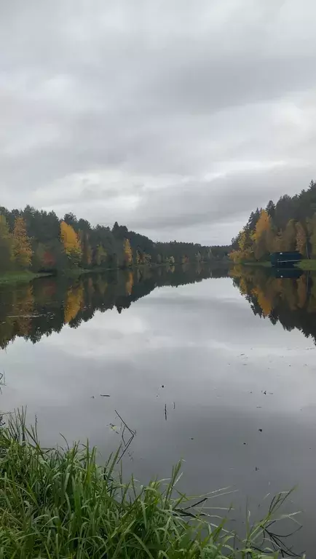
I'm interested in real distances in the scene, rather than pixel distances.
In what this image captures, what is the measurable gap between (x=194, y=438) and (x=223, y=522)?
4.93 metres

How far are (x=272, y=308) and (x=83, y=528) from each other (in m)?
26.5

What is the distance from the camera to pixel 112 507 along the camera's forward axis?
5.04 meters

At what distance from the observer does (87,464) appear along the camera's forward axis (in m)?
5.59

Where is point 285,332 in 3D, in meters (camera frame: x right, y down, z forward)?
(6.94, 2.87, 21.05)

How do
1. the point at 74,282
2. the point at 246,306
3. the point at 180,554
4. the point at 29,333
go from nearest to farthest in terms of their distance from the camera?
1. the point at 180,554
2. the point at 29,333
3. the point at 246,306
4. the point at 74,282

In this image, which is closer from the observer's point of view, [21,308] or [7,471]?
[7,471]

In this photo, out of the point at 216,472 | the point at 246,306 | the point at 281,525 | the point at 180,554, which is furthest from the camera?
the point at 246,306

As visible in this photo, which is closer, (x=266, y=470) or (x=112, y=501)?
(x=112, y=501)

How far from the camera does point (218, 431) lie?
9.24 metres

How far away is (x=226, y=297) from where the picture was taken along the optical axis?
40.2 metres

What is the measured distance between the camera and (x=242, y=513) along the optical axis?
617 centimetres

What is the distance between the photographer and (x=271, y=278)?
6059cm

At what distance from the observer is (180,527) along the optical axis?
5.05 m

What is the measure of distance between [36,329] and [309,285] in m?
31.9

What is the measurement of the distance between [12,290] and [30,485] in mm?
47446

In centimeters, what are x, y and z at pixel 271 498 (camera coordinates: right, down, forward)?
(192, 371, 655)

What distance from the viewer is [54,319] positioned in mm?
26953

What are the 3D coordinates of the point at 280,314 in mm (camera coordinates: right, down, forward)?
(8374, 2361, 26453)

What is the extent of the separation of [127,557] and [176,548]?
573 millimetres

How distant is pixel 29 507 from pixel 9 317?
79.5 ft

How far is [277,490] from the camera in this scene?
6.79 m

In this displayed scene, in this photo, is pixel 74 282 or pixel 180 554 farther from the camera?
pixel 74 282
